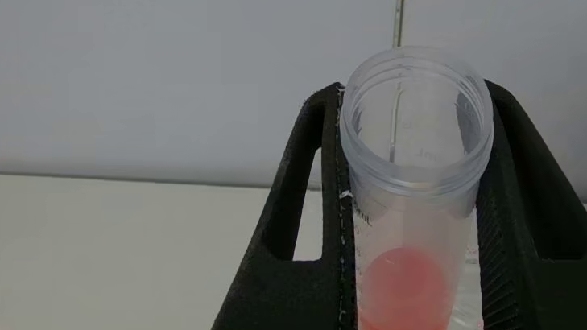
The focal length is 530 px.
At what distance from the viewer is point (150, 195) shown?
0.385m

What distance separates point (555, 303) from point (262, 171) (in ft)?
1.072

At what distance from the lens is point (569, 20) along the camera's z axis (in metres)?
0.268

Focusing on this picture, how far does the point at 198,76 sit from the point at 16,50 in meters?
0.109

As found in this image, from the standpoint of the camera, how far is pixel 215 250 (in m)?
0.349

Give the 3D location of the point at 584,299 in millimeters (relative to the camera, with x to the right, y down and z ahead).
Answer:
(37, 17, 64)

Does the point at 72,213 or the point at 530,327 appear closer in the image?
the point at 530,327

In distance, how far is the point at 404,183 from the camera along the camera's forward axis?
3.51 inches

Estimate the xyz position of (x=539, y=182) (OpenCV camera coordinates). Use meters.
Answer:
(0.042, 0.003, 0.085)

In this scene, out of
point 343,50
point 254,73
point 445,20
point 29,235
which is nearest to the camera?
point 445,20

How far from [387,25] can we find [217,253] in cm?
17.8

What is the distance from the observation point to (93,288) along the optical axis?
0.337 metres

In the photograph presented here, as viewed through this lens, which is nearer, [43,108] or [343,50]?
[343,50]

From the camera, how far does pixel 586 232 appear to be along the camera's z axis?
0.073 m

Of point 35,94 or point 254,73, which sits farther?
point 35,94

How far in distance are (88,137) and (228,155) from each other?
96mm

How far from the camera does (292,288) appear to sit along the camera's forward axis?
7.3 cm

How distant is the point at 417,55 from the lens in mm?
103

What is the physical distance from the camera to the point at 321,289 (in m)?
0.072

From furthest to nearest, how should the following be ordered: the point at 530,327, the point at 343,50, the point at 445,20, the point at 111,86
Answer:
the point at 111,86, the point at 343,50, the point at 445,20, the point at 530,327

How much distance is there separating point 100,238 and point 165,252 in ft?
0.149

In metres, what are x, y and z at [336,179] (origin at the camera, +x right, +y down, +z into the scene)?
(0.008, 0.002, 0.091)

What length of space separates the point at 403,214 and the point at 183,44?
0.249m
